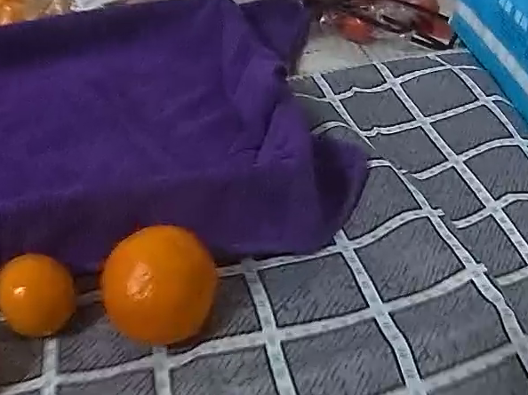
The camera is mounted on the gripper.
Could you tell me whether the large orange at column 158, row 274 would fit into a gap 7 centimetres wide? Yes
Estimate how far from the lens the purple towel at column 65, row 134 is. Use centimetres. 29.5 centimetres
